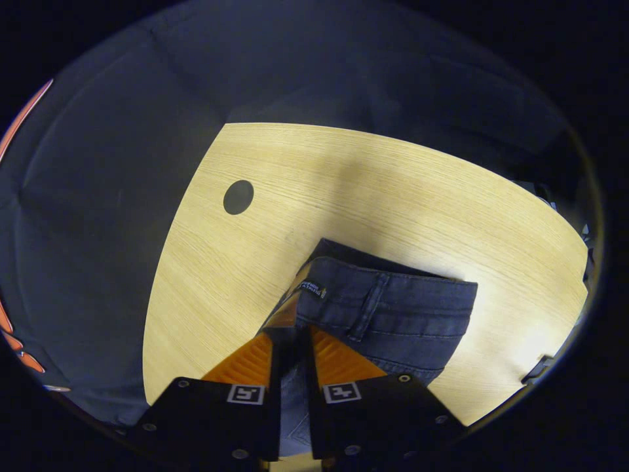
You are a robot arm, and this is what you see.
### Depth of point (135, 128) from the viewer?
Roughly 20.4 cm from the viewpoint.

### Which is the closer of the two, point (131, 334) or point (381, 166)?
Closer: point (381, 166)

### the camera and point (331, 252) less than 30 cm apart?
yes

